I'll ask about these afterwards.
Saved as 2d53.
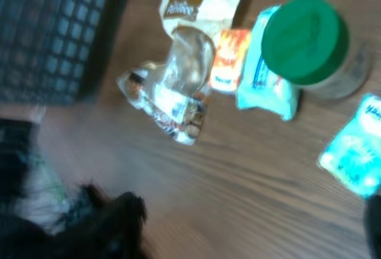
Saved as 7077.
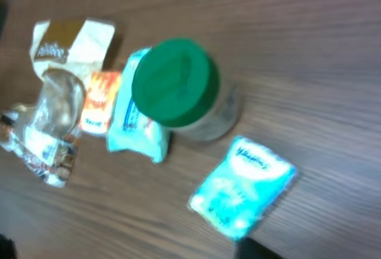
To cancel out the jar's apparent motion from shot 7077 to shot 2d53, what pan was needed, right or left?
right
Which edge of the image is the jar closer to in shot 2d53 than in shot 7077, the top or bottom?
top
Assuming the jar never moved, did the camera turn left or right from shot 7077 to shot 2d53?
left
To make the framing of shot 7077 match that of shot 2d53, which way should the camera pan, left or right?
left
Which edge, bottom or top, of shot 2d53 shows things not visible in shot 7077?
bottom
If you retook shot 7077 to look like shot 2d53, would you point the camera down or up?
down
